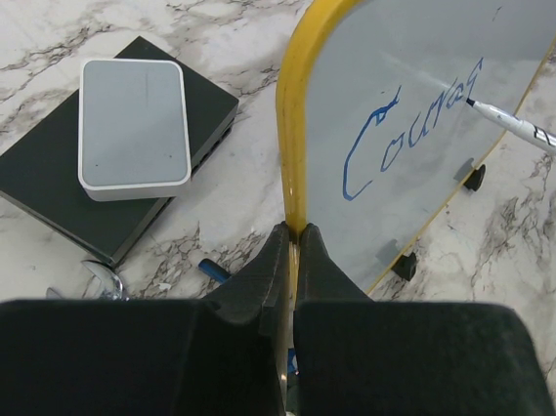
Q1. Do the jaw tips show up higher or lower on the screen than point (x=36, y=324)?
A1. higher

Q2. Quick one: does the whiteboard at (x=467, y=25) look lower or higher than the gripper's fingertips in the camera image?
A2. higher

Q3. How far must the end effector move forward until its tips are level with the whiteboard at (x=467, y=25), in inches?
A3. 2.5 in

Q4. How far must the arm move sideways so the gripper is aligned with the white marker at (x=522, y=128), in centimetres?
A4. 12.5 cm right

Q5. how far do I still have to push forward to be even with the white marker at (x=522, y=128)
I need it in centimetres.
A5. 8.4 cm

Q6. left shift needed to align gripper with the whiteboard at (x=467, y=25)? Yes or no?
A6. no

